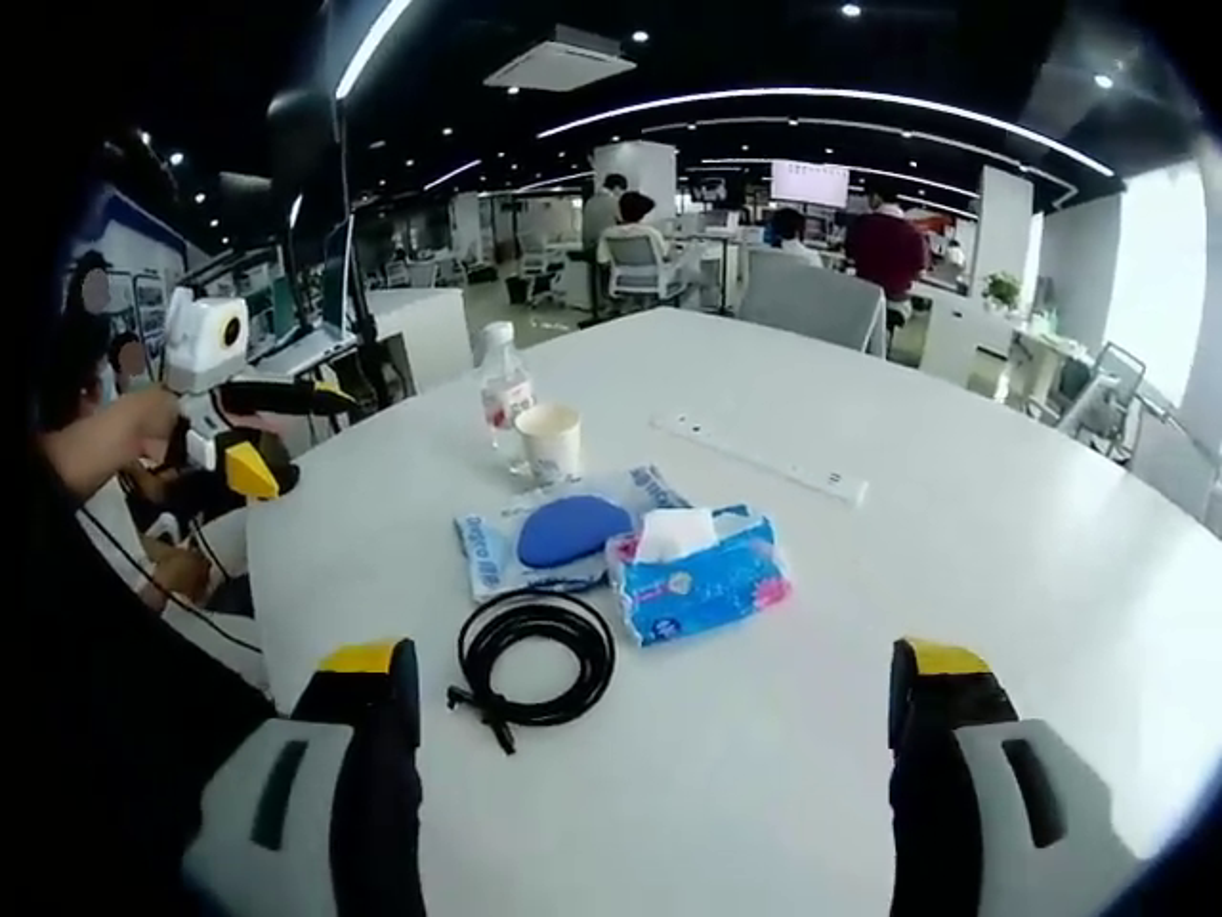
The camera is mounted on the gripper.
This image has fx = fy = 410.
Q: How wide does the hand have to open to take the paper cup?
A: ~0.06 metres
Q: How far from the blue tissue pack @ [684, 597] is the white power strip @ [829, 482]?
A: ~0.26 metres
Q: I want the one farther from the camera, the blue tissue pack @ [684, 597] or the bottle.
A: The bottle
